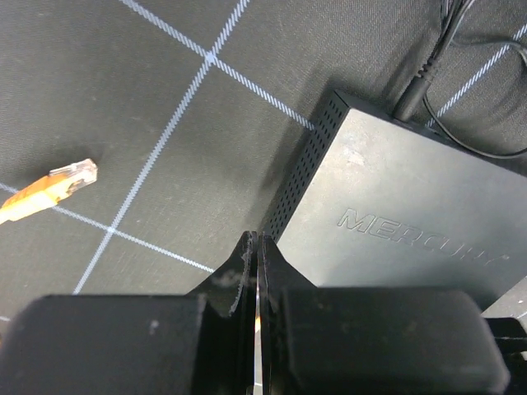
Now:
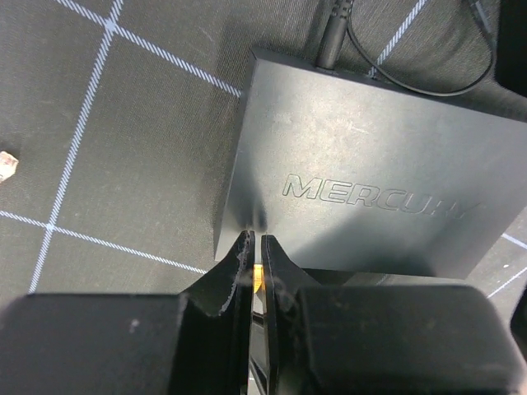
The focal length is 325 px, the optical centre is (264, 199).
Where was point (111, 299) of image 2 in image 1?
on the gripper
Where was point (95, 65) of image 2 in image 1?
[188, 90]
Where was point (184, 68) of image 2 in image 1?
[268, 100]
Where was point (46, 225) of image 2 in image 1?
[107, 228]
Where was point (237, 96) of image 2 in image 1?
[310, 129]
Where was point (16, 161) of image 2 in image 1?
[95, 168]
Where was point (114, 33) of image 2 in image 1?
[212, 64]
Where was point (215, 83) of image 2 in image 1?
[292, 116]
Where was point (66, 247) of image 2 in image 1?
[121, 249]
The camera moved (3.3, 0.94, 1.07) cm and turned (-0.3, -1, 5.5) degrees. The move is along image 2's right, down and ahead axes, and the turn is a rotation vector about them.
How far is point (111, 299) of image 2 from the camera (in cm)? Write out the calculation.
In image 1: it moves with the camera, so can't triangulate
Estimated depth ≈ 3.3 cm
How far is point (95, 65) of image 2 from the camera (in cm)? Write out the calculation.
In image 1: (188, 90)
Lens distortion: small
Without the rotation = (188, 90) rotated by (0.3, 1, -5.5) degrees = (184, 96)
Disparity in x = 184 - 95 = 89 px
Pixels from centre = 184 - 264 = -80 px
Depth = (focal length * move right - pixels from centre * move ahead) / disparity = (325 * 3.3 - (-80) * 1.07) / 89 = (1072.5 - (-85.6)) / 89 = 1158.1 / 89 = 13.0 cm
